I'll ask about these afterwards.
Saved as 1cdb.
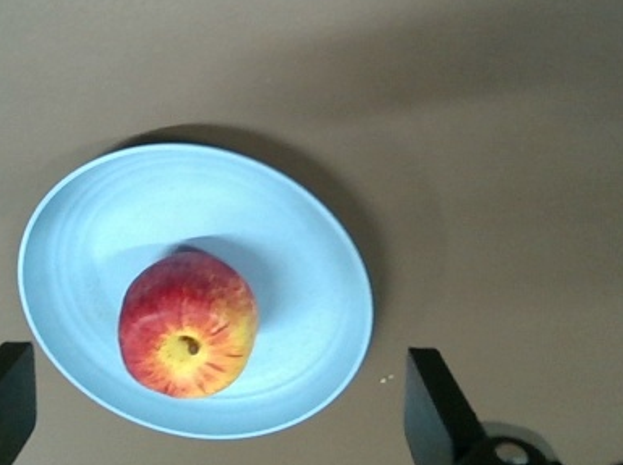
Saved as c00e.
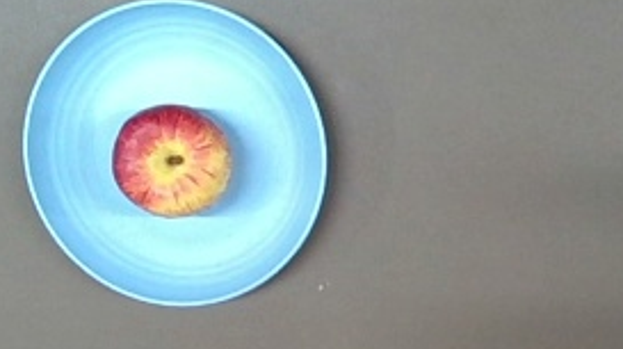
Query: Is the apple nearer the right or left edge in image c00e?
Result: left
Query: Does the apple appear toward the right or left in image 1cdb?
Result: left
